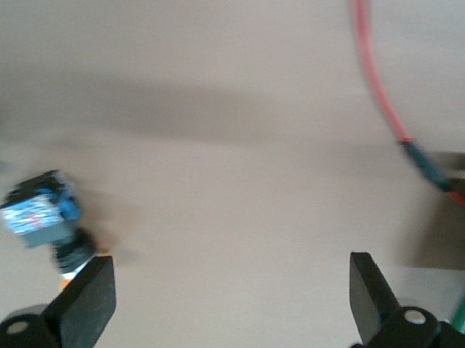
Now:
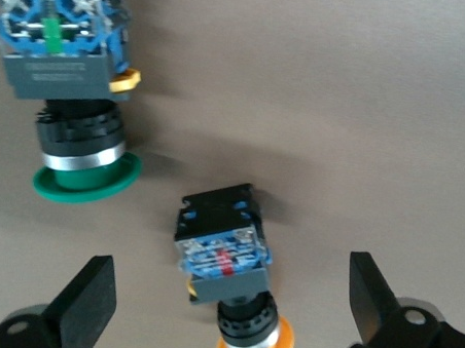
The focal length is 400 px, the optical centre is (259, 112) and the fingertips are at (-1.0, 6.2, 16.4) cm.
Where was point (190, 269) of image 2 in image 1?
[13, 227]
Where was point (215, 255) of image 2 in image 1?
[25, 216]
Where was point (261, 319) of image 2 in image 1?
[76, 253]
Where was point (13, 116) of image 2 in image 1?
out of view
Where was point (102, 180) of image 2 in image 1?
out of view
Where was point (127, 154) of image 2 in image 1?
out of view
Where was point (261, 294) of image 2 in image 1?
[76, 238]
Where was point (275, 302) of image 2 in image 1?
[92, 238]
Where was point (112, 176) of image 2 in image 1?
out of view
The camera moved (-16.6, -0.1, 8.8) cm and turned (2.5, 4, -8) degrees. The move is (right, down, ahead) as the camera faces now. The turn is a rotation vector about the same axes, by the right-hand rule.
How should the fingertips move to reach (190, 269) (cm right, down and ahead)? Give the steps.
In image 1: (13, 227)
Lens distortion: small
With the camera's turn undone = (13, 227) rotated by (-2.5, -4, 8) degrees = (-47, 212)
Disparity in x = -47 − 190 = -237 px
Pixels from centre = -47 − 259 = -306 px
Depth = (focal length × move right − pixels from centre × move ahead) ÷ disparity = (400 × (-16.6) − (-306) × 8.8) ÷ (-237) = (-6640 − (-2692.8)) ÷ (-237) = -3947.2 ÷ (-237) = 16.7 cm
Right of the camera = (x − centre x) × depth ÷ focal length = (190 − 259) × 16.7 ÷ 400 = -2.9 cm
Down from the camera = (y − centre y) × depth ÷ focal length = (269 − 112) × 16.7 ÷ 400 = 6.6 cm
From the fingertips = (right, down, depth) − fingertips = (-2.9, 6.6, 16.7) − (-1.0, 6.2, 16.4) = (-1.9, 0.4, 0.3) cm
Would closing now pinch that exact spot? yes
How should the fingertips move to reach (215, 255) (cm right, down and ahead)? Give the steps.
In image 1: (25, 216)
Lens distortion: small
With the camera's turn undone = (25, 216) rotated by (-2.5, -4, 8) degrees = (-31, 202)
Disparity in x = -31 − 215 = -246 px
Pixels from centre = -31 − 259 = -290 px
Depth = (focal length × move right − pixels from centre × move ahead) ÷ disparity = (400 × (-16.6) − (-290) × 8.8) ÷ (-246) = (-6640 − (-2552)) ÷ (-246) = -4088 ÷ (-246) = 16.6 cm
Right of the camera = (x − centre x) × depth ÷ focal length = (215 − 259) × 16.6 ÷ 400 = -1.8 cm
Down from the camera = (y − centre y) × depth ÷ focal length = (255 − 112) × 16.6 ÷ 400 = 5.9 cm
From the fingertips = (right, down, depth) − fingertips = (-1.8, 5.9, 16.6) − (-1.0, 6.2, 16.4) = (-0.8, -0.3, 0.2) cm
Would closing now pinch that exact spot? yes
